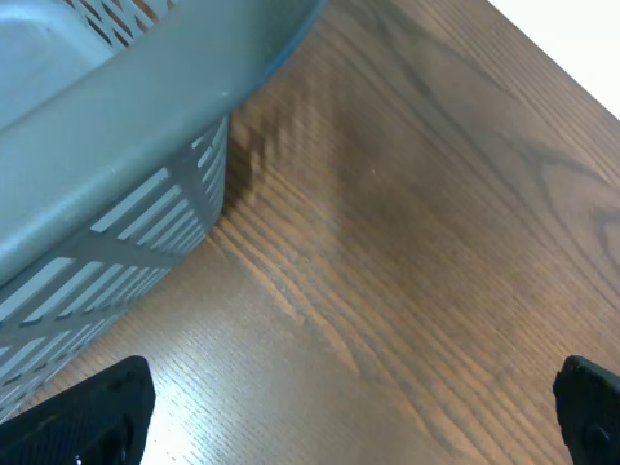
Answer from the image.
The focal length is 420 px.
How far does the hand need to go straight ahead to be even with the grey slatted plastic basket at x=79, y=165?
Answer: Approx. 0.6 cm
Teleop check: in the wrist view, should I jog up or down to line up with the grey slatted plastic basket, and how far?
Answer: Up: 4.9 cm
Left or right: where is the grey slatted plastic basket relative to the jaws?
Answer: Left
